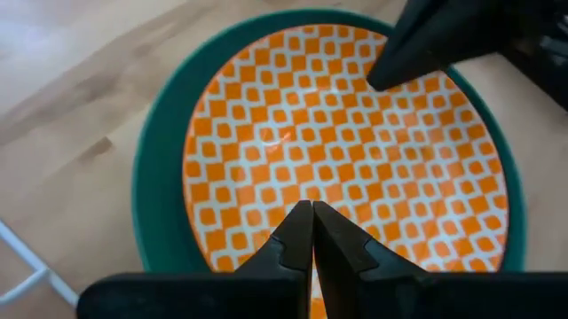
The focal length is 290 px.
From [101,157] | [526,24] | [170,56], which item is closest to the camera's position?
[526,24]

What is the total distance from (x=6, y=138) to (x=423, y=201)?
280 mm

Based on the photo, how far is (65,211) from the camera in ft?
0.570

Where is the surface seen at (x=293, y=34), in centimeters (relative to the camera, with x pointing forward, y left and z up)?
(20.2, -0.5, 9.1)

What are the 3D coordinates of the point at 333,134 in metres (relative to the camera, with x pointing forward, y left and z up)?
(0.217, -0.035, 0.021)

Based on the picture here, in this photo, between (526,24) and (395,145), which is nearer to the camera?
(526,24)

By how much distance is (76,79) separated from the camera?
198 millimetres

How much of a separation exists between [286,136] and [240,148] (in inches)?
1.43

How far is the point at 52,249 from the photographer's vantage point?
16.7cm

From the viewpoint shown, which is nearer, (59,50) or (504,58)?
(59,50)

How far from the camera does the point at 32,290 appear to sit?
0.522 ft

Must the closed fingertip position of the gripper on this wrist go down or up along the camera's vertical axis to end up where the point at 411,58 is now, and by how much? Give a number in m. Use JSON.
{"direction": "up", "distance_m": 0.074}

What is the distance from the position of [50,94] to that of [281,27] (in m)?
0.166

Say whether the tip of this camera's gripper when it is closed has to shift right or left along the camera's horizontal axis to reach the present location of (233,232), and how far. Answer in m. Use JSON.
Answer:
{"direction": "left", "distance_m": 0.042}

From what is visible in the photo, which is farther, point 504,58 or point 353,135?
point 504,58

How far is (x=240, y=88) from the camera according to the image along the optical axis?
19.4 cm

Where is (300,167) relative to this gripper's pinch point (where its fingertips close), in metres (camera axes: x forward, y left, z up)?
(0.096, 0.000, 0.016)

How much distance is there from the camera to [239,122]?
195 millimetres

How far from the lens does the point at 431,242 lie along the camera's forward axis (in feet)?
0.649

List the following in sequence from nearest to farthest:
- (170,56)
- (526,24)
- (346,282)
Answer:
1. (346,282)
2. (526,24)
3. (170,56)

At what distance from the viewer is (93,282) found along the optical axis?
16.6cm

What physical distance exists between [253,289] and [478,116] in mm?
228

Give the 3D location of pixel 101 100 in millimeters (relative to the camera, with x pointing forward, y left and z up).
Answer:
(197, 128, 43)

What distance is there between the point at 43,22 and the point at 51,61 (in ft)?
0.109

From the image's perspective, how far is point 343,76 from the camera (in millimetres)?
222

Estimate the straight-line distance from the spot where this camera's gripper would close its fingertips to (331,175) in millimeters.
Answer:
101

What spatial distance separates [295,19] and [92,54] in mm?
150
